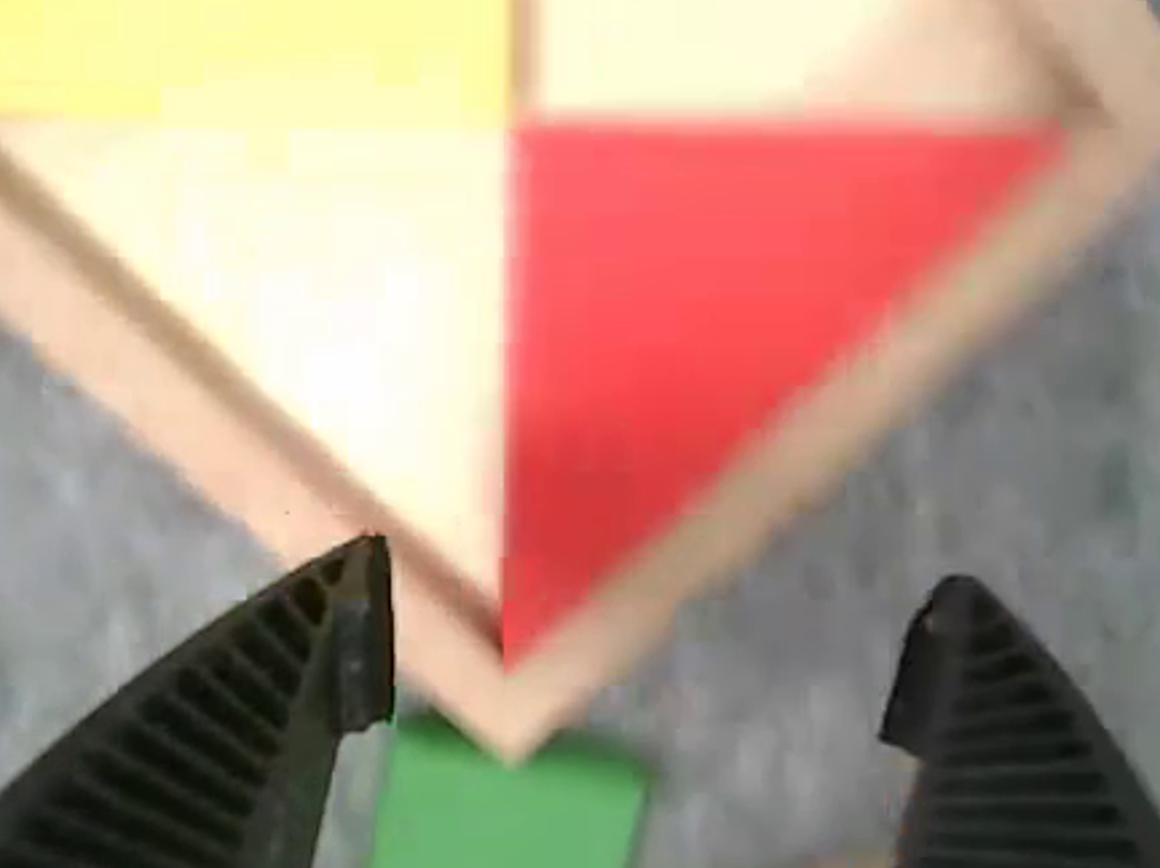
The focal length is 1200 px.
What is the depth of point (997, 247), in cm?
15.1
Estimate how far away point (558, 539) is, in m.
0.158
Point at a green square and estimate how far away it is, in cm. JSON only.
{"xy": [499, 866], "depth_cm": 16.8}
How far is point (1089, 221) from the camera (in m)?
0.151
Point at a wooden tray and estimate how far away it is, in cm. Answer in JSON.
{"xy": [1011, 22], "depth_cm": 14.9}
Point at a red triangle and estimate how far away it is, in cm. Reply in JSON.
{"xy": [703, 266], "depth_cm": 15.0}
